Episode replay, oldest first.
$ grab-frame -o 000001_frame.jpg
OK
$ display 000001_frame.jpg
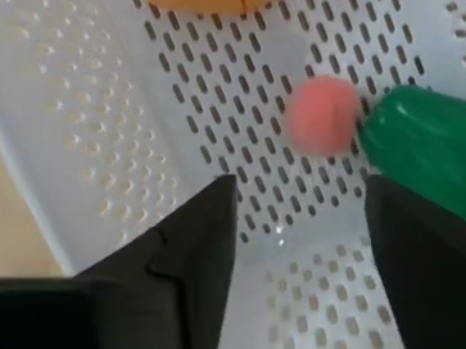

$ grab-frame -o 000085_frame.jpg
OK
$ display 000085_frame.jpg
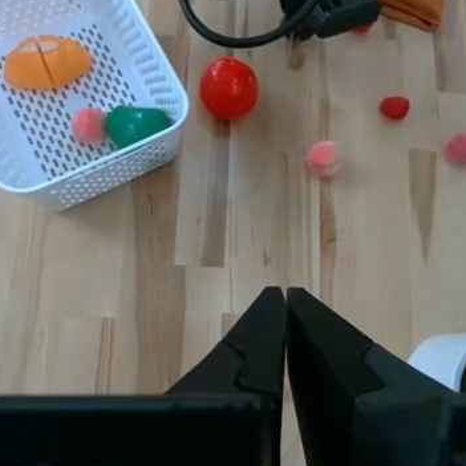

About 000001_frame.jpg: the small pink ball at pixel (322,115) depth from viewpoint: 0.156 m
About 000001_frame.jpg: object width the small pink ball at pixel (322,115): 0.027 m
